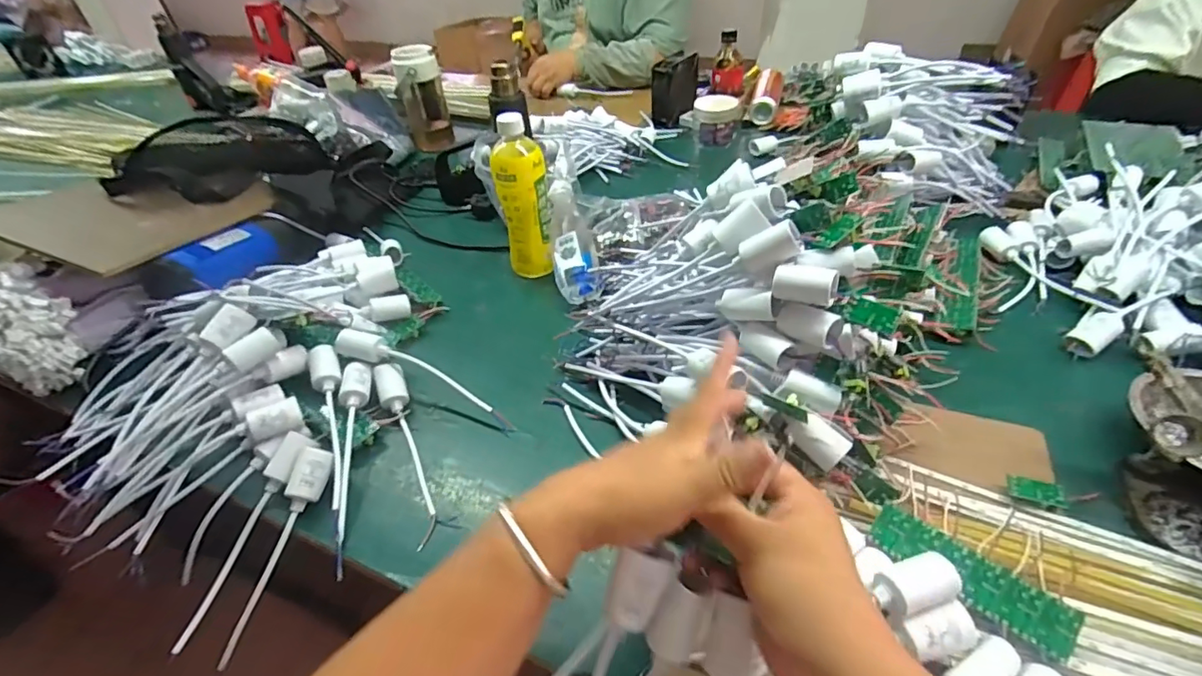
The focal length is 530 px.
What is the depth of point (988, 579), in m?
0.36
